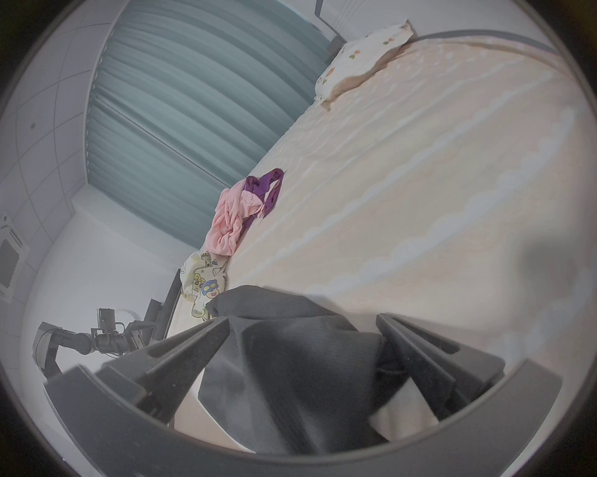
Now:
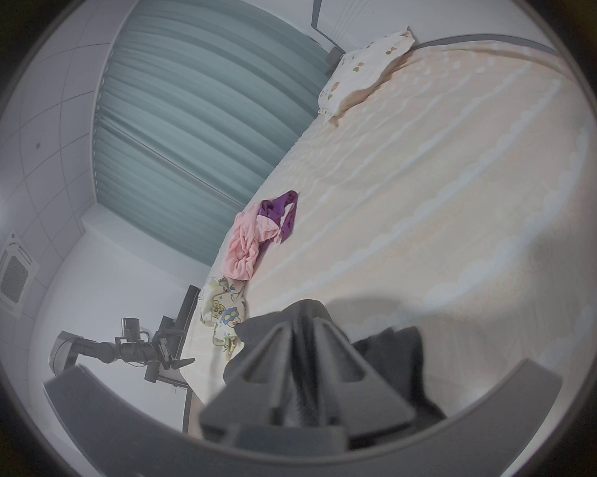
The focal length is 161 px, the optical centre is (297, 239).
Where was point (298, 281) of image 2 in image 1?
[275, 250]
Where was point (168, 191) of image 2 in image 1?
[158, 172]
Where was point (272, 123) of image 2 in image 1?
[268, 107]
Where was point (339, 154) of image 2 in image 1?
[325, 134]
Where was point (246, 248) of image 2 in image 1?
[230, 224]
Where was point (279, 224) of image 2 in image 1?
[263, 199]
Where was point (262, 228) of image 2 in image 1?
[246, 203]
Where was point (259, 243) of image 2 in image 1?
[243, 219]
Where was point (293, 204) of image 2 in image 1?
[278, 181]
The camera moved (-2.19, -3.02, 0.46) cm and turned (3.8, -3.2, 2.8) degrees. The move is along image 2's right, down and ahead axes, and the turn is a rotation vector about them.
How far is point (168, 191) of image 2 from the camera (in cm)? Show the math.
Same point in image 1: (158, 172)
Lens distortion: too large to triangulate
Depth ≈ 163.1 cm
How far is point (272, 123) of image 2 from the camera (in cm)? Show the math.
Same point in image 1: (268, 107)
Lens distortion: too large to triangulate
Depth ≈ 122.3 cm
